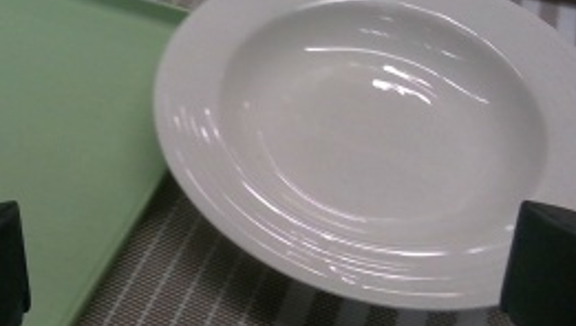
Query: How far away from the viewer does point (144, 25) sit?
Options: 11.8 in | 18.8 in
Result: 11.8 in
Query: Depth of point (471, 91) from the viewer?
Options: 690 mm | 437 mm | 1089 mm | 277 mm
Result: 277 mm
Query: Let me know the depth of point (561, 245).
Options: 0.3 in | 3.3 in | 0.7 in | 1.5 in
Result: 3.3 in
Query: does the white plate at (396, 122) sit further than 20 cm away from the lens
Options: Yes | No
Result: Yes
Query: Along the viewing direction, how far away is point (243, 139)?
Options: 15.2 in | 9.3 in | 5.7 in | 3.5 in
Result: 9.3 in
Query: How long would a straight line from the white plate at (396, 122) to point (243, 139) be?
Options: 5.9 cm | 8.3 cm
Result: 8.3 cm
